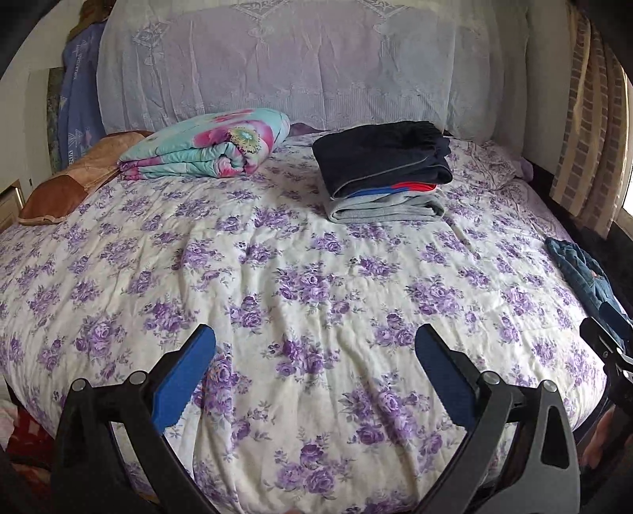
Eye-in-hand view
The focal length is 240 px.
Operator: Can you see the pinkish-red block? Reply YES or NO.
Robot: NO
Operator: Would you say the bed seen at (277, 277) lies more than 20 cm from where the camera is? Reply YES or NO.
Robot: YES
